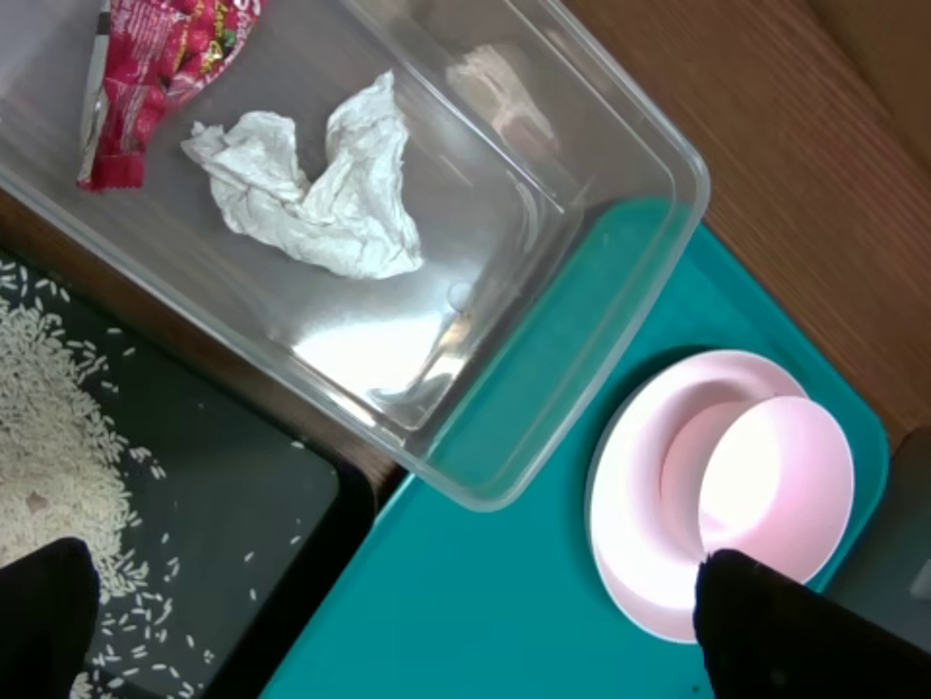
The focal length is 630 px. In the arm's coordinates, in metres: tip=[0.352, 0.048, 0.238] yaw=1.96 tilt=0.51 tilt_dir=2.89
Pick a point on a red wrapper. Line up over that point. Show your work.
Red wrapper: pixel (175, 37)
Where the gripper would land: (250, 390)
Error right in the picture ≈ -0.035 m
Error up in the picture ≈ 0.162 m
Picture right, in the arm's axes = (cos(yaw), sin(yaw)) = (cos(1.96), sin(1.96)) = (-0.379, 0.925)
Picture up, in the arm's axes = (-sin(yaw), cos(yaw)) = (-0.925, -0.379)
Move = error right * picture right + error up * picture up = -0.035 * (-0.379, 0.925) + 0.162 * (-0.925, -0.379) = (-0.137, -0.094) m
Goal = tip + move = (0.352, 0.048) + (-0.137, -0.094) = (0.215, -0.046) m
Distance to move = sqrt((-0.137)^2 + (-0.094)^2) = 0.166 m
Lined up to begin with (within 0.02 m)? 0.166 >= 0.02, so no
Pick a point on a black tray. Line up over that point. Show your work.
Black tray: pixel (256, 492)
Where the gripper would land: (250, 390)
Error right in the picture ≈ 0.003 m
Error up in the picture ≈ -0.053 m
Picture right, in the arm's axes = (cos(yaw), sin(yaw)) = (cos(1.96), sin(1.96)) = (-0.379, 0.925)
Picture up, in the arm's axes = (-sin(yaw), cos(yaw)) = (-0.925, -0.379)
Move = error right * picture right + error up * picture up = 0.003 * (-0.379, 0.925) + (-0.053) * (-0.925, -0.379) = (0.048, 0.023) m
Goal = tip + move = (0.352, 0.048) + (0.048, 0.023) = (0.400, 0.071) m
Distance to move = sqrt(0.048^2 + 0.023^2) = 0.053 m
Lined up to begin with (within 0.02 m)? 0.053 >= 0.02, so no
